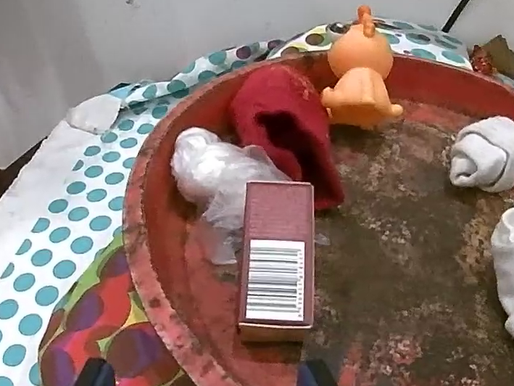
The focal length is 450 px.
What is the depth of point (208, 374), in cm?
13.9
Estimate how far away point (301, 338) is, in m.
0.179
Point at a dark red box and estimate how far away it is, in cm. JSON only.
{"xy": [276, 270], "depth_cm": 17.1}
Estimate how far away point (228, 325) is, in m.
0.196
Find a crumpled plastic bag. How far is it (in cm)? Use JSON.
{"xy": [212, 168], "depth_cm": 21.8}
